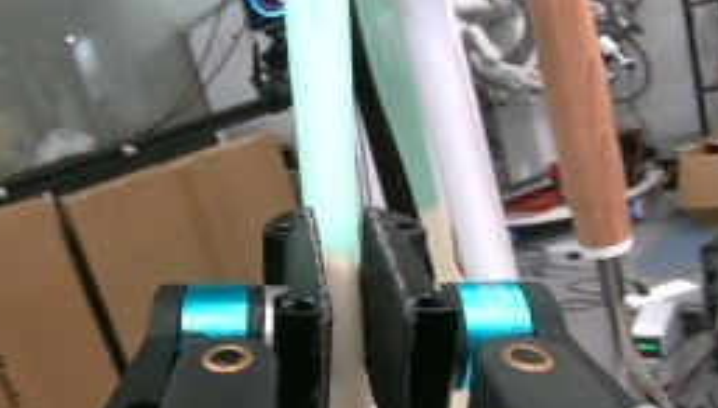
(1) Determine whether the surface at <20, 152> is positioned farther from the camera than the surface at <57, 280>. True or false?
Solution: true
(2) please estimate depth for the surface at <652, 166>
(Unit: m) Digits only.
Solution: 3.08
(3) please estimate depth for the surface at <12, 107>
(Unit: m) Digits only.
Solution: 2.44
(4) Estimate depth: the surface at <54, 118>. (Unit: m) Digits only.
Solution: 2.54
